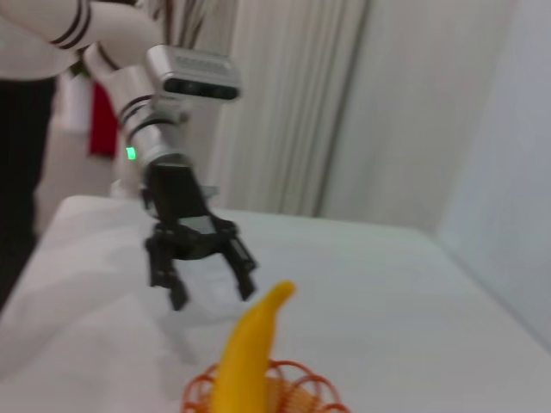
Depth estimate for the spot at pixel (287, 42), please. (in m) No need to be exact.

Approximately 1.75 meters.

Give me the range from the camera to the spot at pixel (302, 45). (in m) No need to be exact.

Approximately 1.75 meters.

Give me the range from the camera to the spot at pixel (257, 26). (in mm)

Approximately 1738 millimeters.

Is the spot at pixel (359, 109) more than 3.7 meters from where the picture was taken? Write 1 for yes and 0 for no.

0

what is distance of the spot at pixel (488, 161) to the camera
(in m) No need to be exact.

Approximately 0.79 meters.

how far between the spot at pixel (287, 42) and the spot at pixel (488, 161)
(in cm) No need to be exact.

Approximately 112 centimeters.

